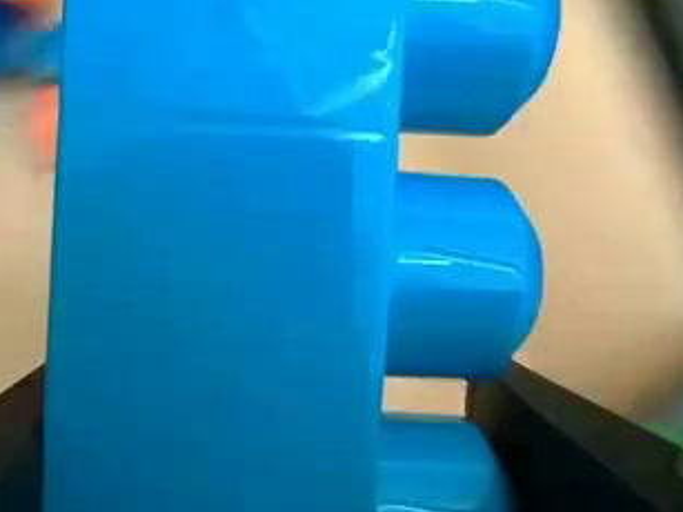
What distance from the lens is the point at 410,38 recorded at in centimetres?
8.3

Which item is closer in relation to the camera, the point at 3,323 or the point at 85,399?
the point at 85,399

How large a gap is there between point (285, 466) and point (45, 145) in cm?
27.9

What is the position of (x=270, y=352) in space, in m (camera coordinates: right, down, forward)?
(-0.008, 0.010, 0.076)

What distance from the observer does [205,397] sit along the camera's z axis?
0.075 metres

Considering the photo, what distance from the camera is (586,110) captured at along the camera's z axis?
1.441 feet

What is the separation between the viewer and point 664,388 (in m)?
0.452

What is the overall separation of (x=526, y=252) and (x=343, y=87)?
0.029 metres

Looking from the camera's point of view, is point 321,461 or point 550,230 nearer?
point 321,461

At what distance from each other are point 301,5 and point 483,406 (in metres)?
0.058

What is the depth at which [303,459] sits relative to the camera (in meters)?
0.077

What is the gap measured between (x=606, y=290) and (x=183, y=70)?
0.401m

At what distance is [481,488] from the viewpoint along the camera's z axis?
0.089m

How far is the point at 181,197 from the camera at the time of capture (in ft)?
0.243

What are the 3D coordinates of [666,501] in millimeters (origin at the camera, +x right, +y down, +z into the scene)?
(28, 22, 69)

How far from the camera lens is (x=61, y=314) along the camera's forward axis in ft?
0.235

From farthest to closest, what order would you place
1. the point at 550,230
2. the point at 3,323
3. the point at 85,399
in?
the point at 550,230
the point at 3,323
the point at 85,399
